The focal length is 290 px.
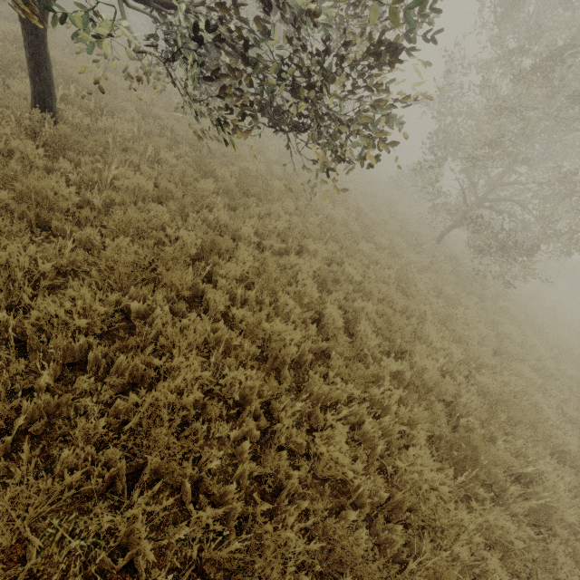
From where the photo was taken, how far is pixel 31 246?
294 cm

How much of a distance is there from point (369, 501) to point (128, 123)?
10112 mm

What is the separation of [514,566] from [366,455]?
76.0 inches

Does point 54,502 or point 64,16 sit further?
point 64,16

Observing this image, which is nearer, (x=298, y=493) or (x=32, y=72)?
(x=298, y=493)

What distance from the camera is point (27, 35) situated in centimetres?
478

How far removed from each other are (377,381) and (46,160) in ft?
22.5

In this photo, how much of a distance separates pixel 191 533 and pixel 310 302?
3621mm

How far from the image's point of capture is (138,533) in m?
2.08

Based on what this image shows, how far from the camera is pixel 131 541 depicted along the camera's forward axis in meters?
2.12

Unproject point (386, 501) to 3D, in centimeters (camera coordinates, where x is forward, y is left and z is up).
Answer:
(343, -114, -251)

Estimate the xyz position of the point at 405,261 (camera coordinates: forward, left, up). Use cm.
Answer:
(938, -374, 92)

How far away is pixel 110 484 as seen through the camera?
95.0 inches

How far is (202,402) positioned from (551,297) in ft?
82.5

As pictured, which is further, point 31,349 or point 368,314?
point 368,314

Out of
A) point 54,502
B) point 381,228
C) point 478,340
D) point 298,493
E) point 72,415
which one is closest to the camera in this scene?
point 54,502

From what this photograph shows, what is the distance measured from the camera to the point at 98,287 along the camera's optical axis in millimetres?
3758

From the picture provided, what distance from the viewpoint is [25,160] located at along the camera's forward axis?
15.1ft

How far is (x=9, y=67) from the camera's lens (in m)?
7.00

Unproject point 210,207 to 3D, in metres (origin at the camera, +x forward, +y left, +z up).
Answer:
(6.77, 1.85, 1.94)

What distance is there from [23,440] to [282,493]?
7.52 ft

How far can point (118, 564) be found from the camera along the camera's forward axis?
2.11m

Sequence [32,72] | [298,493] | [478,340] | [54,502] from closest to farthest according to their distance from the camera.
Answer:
[54,502] < [298,493] < [32,72] < [478,340]
